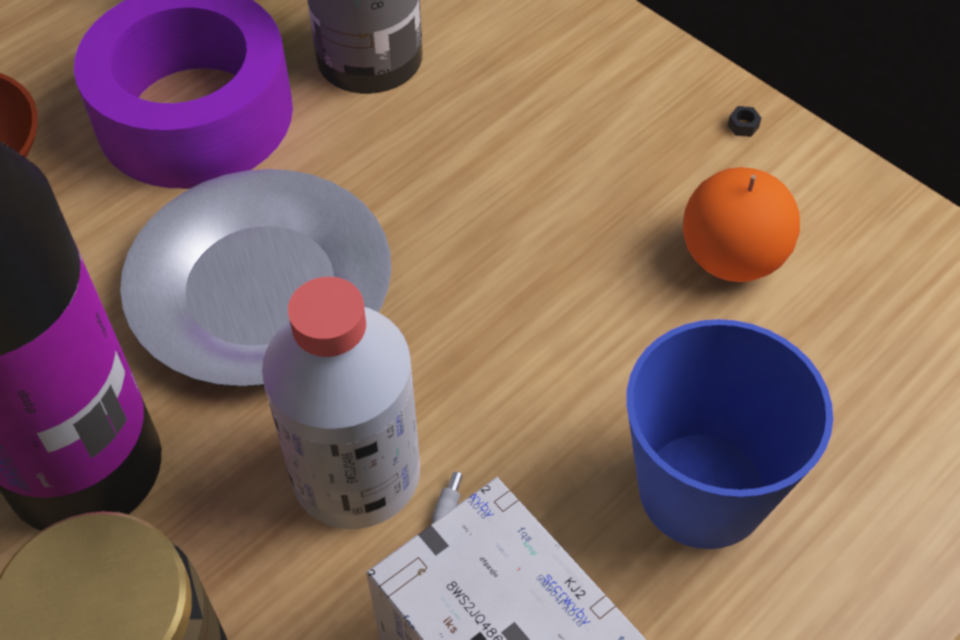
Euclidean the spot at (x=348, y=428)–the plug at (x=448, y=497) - 4 in
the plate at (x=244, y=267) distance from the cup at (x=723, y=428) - 10 in
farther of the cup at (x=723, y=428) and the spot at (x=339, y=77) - The spot at (x=339, y=77)
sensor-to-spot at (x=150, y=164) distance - 28 in
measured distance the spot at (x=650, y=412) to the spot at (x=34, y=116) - 15 in
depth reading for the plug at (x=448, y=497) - 23 in
